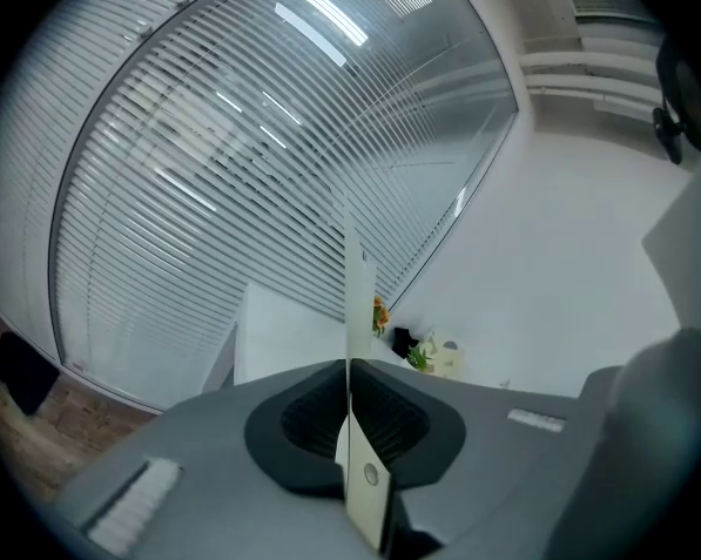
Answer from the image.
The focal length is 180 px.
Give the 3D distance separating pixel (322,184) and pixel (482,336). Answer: The 3D distance between pixel (322,184) and pixel (482,336) comes to 84.7 centimetres.
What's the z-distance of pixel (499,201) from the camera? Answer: Relative to the camera, pixel (499,201) sits at a depth of 68.9 centimetres.
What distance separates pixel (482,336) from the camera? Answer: The camera's distance to pixel (482,336) comes out to 65.2 centimetres.
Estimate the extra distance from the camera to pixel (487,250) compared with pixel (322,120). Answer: Pixel (487,250) is farther from the camera than pixel (322,120) by 39.3 centimetres.
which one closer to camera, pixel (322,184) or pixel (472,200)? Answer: Depth-wise, of pixel (322,184) and pixel (472,200), the nearer is pixel (322,184).
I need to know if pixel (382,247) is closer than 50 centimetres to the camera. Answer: Nope.
